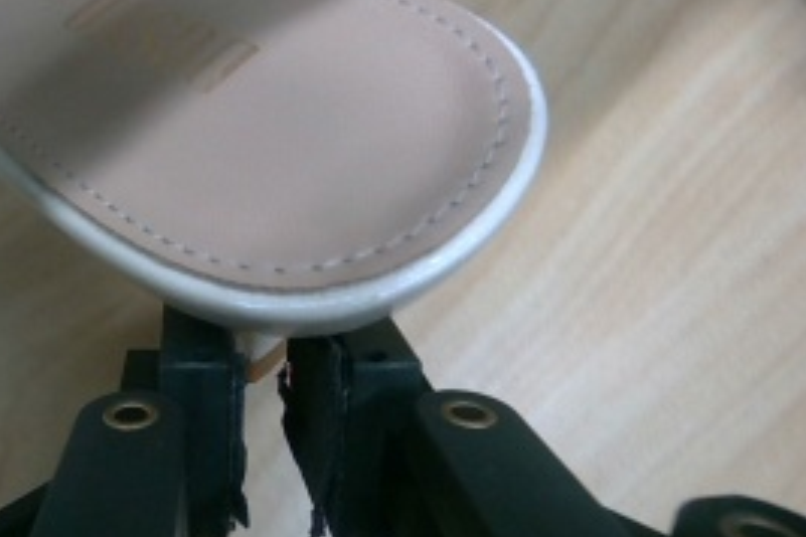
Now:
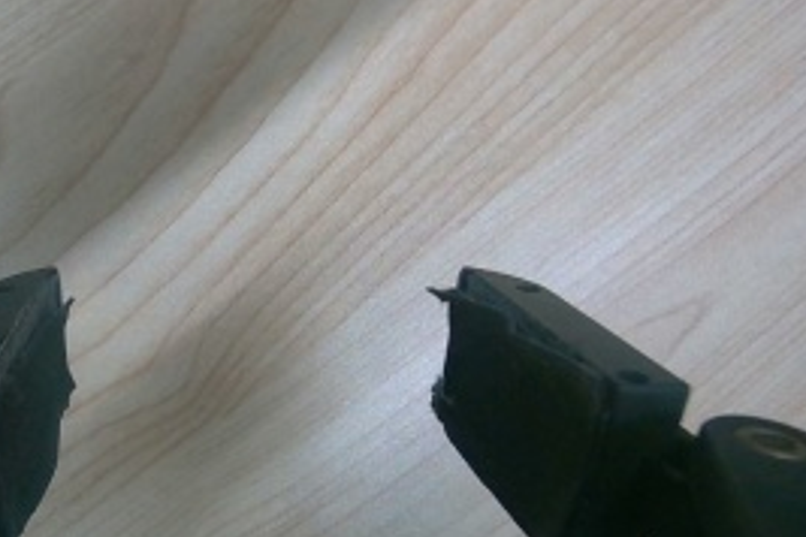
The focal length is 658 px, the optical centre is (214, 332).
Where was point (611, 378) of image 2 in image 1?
on the gripper
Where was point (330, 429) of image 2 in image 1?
out of view
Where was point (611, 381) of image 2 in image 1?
on the gripper
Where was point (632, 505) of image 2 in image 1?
on the gripper
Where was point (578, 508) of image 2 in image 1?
on the gripper
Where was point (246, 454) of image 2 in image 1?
out of view
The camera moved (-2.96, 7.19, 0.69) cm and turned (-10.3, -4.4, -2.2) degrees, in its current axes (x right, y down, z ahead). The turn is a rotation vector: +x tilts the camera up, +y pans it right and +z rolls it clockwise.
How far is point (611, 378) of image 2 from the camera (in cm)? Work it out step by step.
Same point in image 1: it moves with the camera, so can't triangulate
Estimated depth ≈ 7.3 cm
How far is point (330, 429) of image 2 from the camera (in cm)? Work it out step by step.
Same point in image 1: out of view, so can't triangulate
Estimated depth ≈ 14.6 cm
